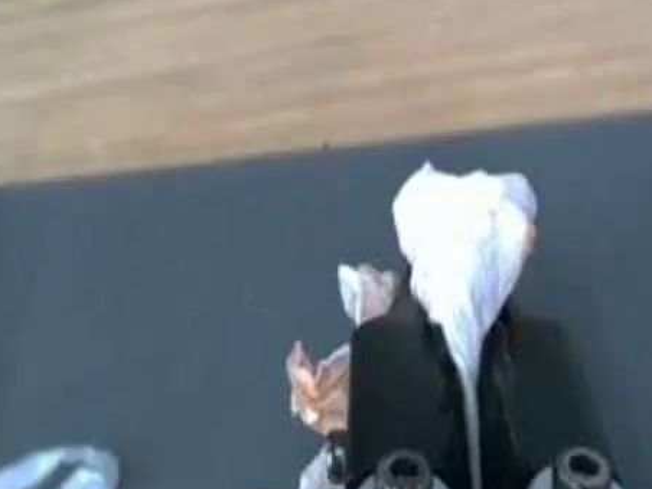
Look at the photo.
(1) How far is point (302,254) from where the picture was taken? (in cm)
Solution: Maybe 16 cm.
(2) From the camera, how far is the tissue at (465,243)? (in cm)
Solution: Around 12 cm.
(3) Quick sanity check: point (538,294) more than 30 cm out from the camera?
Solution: Nope.
